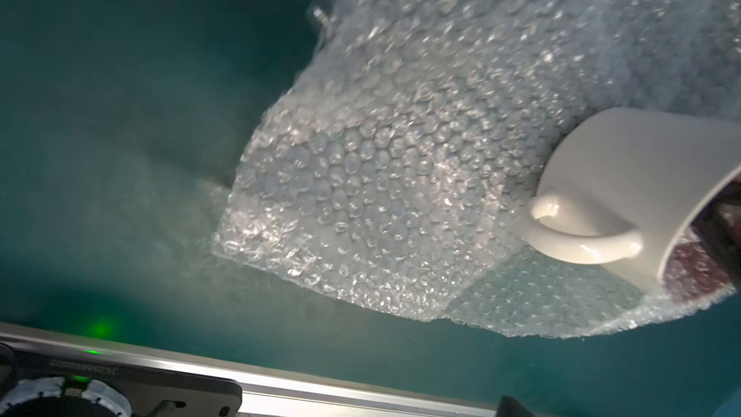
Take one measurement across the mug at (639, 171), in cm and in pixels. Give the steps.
Physical size ≈ 7.0 cm
Opposite edges: (584, 121), (693, 219)
Size in pixels = √((693 − 584)² + (219 − 121)²) = 147 px
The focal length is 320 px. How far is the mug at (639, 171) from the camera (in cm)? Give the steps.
Distance from the camera = focal length × physical size ÷ size in pixels = 320 × 7.0 ÷ 147 = 15.2 cm
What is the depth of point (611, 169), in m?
0.16
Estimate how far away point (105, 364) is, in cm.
19.6
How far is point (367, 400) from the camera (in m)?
0.29
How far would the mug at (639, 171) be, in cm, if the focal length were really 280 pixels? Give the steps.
Distance from the camera = focal length × physical size ÷ size in pixels = 280 × 7.0 ÷ 147 = 13.3 cm
